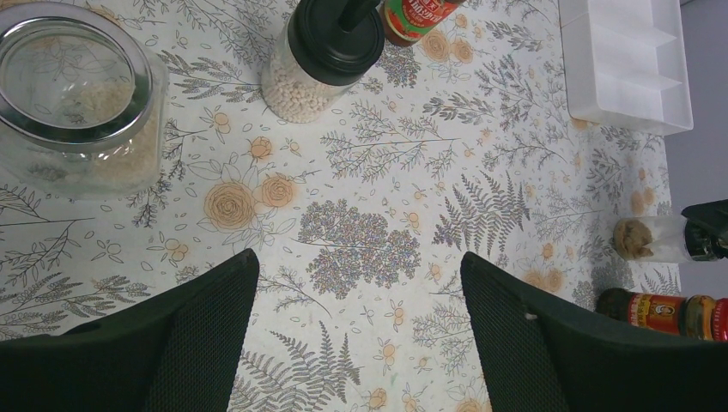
Input: how far left or right do the fingers have to go to be in line with the black-lidded jar @ <330, 45>
Output: Left by 0.021 m.
Input: How much does the wrist need to advance for the fingertips to be even with the black-lidded jar @ <330, 45>?
Output: 0.147 m.
